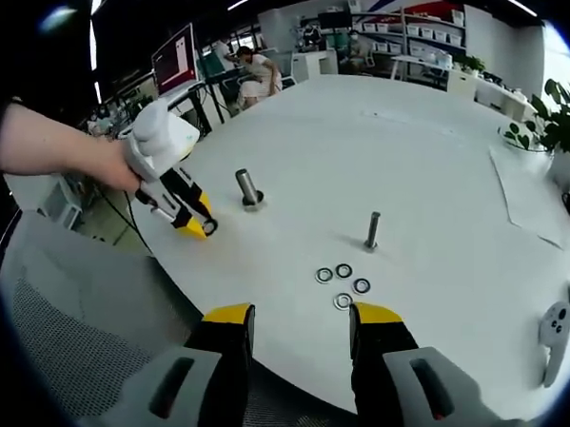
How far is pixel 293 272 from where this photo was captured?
0.751 ft

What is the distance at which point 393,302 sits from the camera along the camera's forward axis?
17.5cm

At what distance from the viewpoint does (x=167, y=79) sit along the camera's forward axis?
1.970 feet

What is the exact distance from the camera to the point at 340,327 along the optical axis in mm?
174

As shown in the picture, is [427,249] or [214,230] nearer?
[427,249]

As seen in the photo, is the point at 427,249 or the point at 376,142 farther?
the point at 376,142

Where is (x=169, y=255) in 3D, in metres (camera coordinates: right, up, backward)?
(-0.194, -0.069, -0.293)

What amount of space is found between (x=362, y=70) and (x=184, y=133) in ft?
15.944

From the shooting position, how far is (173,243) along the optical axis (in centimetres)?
30.8

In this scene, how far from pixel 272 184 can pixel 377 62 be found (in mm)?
5106

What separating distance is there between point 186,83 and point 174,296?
700 mm

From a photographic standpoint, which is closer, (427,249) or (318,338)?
(318,338)

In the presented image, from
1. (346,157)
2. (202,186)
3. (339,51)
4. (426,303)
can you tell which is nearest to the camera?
(426,303)

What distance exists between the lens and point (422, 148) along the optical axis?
1.091ft

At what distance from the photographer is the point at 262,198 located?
307mm

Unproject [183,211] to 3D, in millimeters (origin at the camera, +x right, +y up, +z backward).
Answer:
(-140, 3, -252)

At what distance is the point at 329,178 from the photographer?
0.325m

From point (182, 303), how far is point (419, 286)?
0.326 metres

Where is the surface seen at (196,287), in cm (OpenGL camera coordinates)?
(-12.2, -10.0, -24.2)

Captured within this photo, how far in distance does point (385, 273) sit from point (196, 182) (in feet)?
1.346

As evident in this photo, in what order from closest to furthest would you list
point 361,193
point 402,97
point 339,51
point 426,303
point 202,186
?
1. point 426,303
2. point 361,193
3. point 202,186
4. point 402,97
5. point 339,51

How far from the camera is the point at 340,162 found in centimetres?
35.0

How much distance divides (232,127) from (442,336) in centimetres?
70.7
